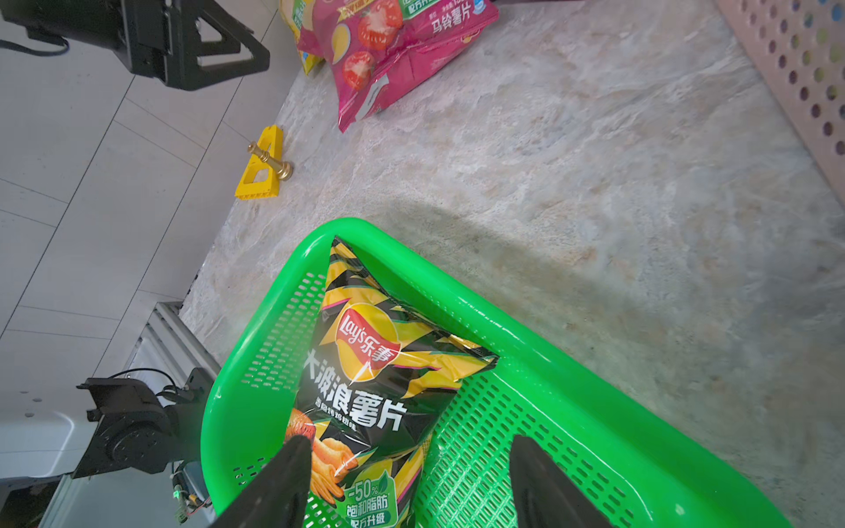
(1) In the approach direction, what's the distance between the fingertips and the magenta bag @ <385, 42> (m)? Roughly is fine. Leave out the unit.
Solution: 0.36
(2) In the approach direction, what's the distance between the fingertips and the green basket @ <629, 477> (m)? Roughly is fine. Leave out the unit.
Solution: 0.07
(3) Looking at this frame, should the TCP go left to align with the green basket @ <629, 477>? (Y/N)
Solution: N
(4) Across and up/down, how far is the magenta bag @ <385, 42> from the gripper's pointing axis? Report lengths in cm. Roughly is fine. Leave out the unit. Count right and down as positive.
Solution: -3, -16
